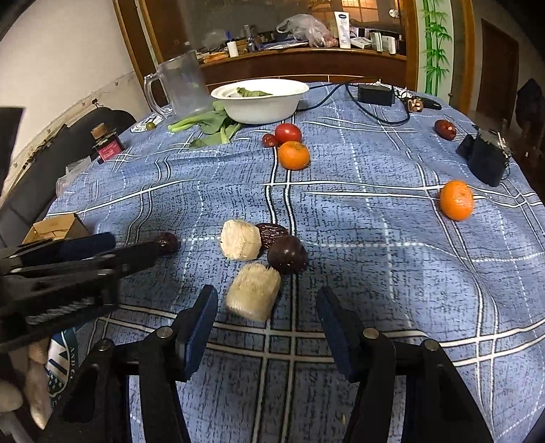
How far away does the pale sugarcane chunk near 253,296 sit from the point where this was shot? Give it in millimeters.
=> 113 mm
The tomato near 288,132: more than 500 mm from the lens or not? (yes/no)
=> no
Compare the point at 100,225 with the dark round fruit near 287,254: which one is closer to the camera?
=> the dark round fruit near 287,254
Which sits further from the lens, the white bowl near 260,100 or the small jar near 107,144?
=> the small jar
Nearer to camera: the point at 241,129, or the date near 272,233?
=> the date near 272,233
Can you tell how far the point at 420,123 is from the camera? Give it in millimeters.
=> 278 mm
